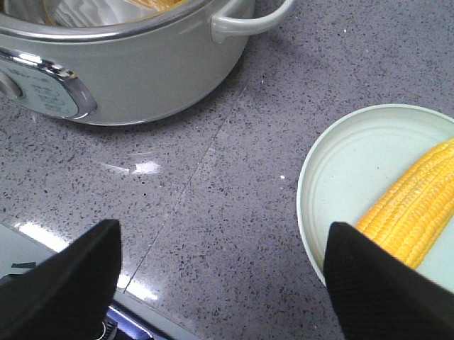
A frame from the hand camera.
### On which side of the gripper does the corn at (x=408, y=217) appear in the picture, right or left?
right

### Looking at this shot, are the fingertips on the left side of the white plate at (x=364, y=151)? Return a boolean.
true

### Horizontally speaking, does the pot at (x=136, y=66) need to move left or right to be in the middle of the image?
right

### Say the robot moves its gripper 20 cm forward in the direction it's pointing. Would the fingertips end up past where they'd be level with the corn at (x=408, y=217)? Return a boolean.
true

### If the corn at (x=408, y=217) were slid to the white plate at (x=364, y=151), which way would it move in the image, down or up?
up

